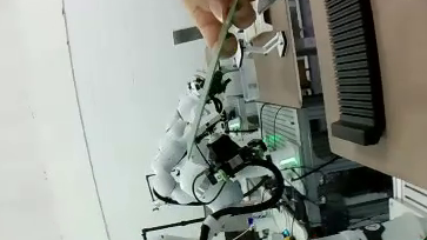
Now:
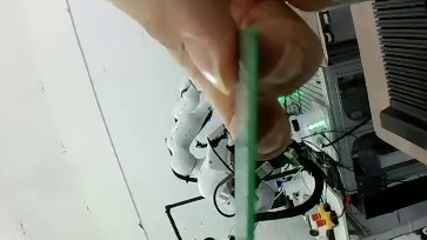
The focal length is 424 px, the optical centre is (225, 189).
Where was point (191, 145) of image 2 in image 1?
[172, 170]
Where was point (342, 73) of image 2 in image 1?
[314, 116]
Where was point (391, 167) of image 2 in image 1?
[353, 205]
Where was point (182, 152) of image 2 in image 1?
[165, 174]
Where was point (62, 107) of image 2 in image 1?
[50, 135]
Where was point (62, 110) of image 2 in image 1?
[50, 137]
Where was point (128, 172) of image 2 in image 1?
[106, 205]
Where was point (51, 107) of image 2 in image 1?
[39, 133]
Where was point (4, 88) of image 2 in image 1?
out of view
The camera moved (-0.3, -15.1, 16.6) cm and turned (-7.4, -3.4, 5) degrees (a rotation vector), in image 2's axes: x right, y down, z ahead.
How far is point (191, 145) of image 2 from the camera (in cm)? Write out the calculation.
Same point in image 1: (172, 170)
Lens distortion: small
Corrected for the turn = (172, 170) rotated by (7.4, 3.4, -5) degrees = (193, 118)
Disparity in y = 118 − 145 = -27 px
Pixels from centre = 118 − 189 = -71 px
Depth = (focal length × move down − pixels from centre × move ahead) ÷ disparity = (424 × (-15.1) − (-71) × 16.6) ÷ (-27) = (-6402.4 − (-1178.6)) ÷ (-27) = -5223.8 ÷ (-27) = 193.5 cm
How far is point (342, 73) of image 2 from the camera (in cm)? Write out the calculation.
Same point in image 1: (314, 116)
Lens distortion: too large to triangulate
Depth by eye ≈ 173.6 cm
